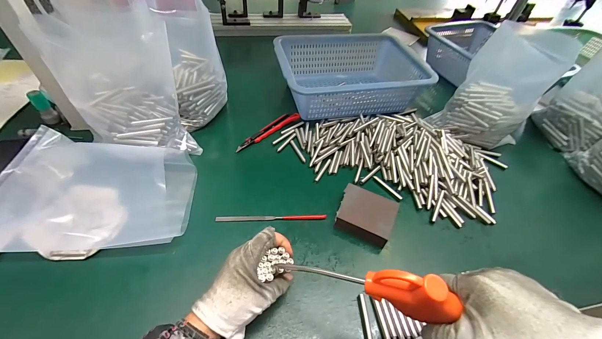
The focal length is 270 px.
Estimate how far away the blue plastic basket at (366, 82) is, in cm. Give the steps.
Endpoints: (285, 79), (430, 66)
Actual span ~ 33.1 cm
Span in the image = sqrt((430 - 285)**2 + (79 - 66)**2) = 146 px
Depth = focal length * actual span / span in the image = 270 * 33.1 / 146 = 61.2 cm
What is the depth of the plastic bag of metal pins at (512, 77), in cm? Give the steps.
Endpoints: (549, 29), (462, 140)
Actual span ~ 25.2 cm
Span in the image = sqrt((549 - 462)**2 + (140 - 29)**2) = 141 px
Depth = focal length * actual span / span in the image = 270 * 25.2 / 141 = 48.3 cm
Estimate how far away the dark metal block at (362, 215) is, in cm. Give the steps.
Endpoints: (340, 205), (393, 227)
Actual span ~ 8.4 cm
Span in the image = sqrt((393 - 340)**2 + (227 - 205)**2) = 57 px
Depth = focal length * actual span / span in the image = 270 * 8.4 / 57 = 39.8 cm
